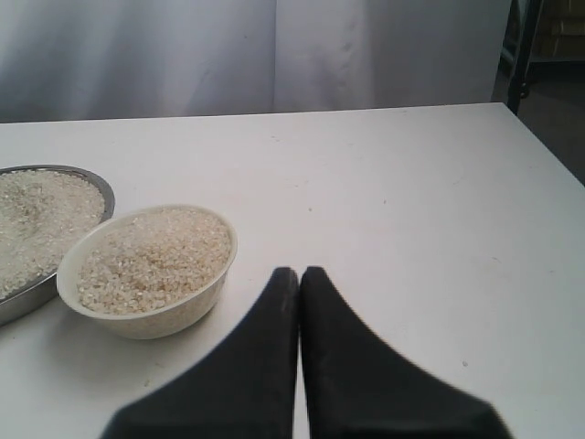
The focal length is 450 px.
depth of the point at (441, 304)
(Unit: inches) 13.9 inches
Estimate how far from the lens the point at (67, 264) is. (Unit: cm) 33.4 centimeters
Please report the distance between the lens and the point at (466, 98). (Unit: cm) 92.4 centimeters
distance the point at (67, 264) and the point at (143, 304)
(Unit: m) 0.074 meters
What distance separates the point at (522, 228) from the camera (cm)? 42.7 centimeters
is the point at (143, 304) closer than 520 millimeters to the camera yes
